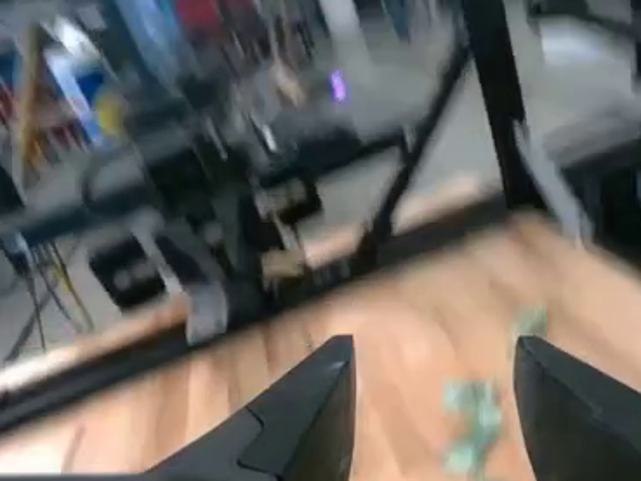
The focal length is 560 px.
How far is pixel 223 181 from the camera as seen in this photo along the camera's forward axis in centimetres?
47.4

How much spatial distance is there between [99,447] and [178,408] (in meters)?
0.08

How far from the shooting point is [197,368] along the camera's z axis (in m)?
0.59

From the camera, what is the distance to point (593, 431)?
0.226ft

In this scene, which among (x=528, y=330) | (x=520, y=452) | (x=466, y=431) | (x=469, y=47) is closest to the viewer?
(x=520, y=452)

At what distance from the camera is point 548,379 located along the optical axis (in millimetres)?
83

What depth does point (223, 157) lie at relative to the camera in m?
0.47

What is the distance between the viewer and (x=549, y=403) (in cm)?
8.3

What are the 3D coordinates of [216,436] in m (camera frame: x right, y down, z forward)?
(-0.012, 0.023, 0.068)

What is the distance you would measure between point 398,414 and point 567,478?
0.37 meters

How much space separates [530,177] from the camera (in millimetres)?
579

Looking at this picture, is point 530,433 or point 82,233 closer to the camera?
point 530,433

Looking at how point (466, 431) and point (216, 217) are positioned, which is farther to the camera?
point (216, 217)

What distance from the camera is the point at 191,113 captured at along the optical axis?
0.48 metres

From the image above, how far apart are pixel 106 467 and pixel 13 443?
0.15 m

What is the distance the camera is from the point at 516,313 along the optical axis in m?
0.48

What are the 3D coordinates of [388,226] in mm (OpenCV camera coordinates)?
(79, -16, 642)

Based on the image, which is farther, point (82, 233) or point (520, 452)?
point (82, 233)

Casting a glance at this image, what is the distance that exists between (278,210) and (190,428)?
0.21 m

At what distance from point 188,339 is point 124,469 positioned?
0.523 ft

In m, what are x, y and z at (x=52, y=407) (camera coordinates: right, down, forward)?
(-0.283, 0.178, 0.625)

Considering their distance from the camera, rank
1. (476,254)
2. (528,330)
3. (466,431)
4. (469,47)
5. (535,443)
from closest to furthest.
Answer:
(535,443) → (466,431) → (528,330) → (469,47) → (476,254)
